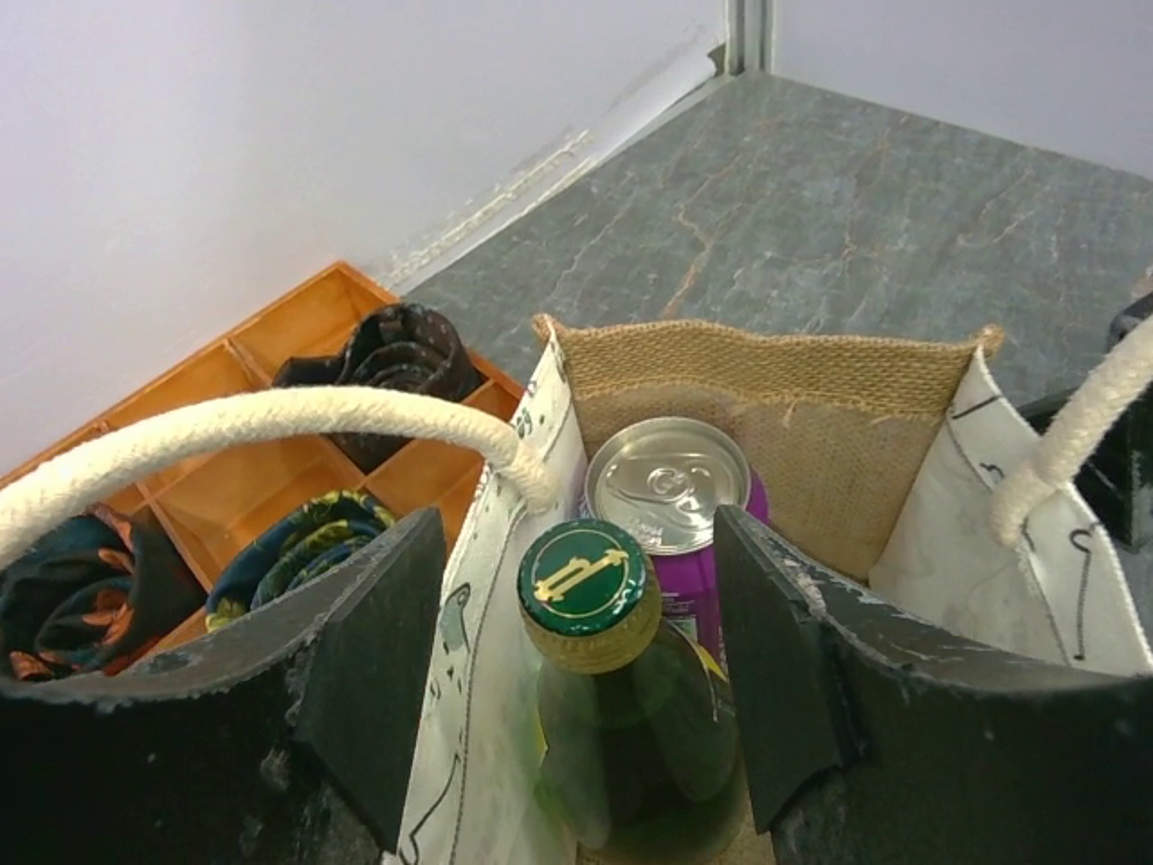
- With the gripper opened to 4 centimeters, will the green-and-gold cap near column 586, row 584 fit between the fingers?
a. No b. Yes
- b. Yes
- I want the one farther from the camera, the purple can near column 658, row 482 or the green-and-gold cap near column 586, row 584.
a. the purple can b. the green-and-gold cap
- a. the purple can
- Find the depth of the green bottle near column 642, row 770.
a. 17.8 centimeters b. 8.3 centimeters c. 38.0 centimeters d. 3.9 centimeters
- a. 17.8 centimeters
